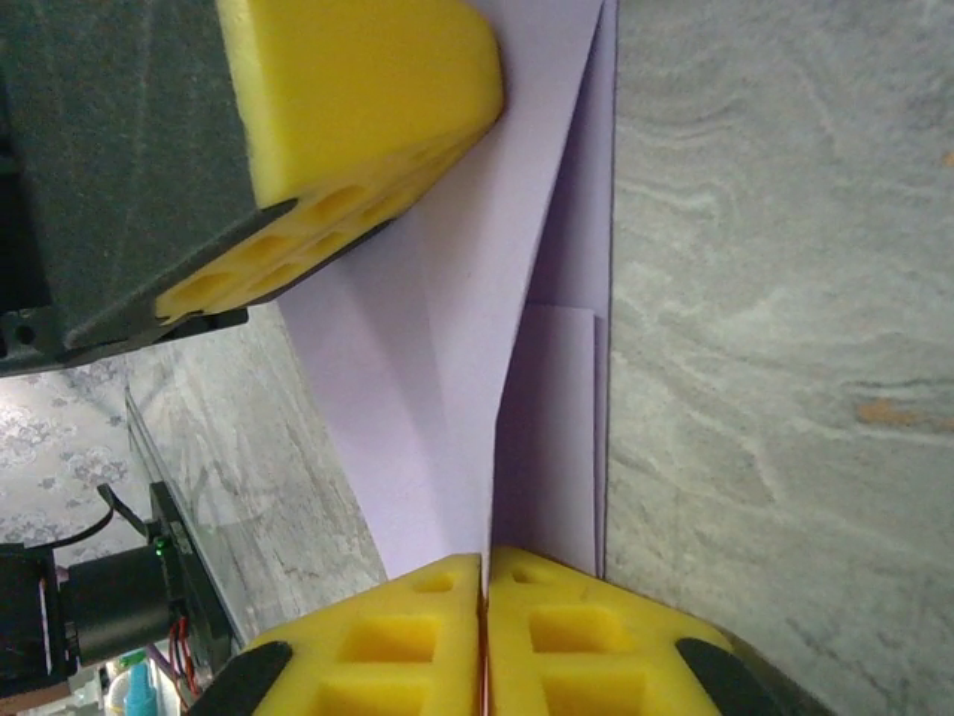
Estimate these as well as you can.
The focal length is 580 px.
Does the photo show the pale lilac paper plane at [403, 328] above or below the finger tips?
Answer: above
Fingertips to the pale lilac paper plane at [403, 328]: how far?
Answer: roughly 2.0 inches
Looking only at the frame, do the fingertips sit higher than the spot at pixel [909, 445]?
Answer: no
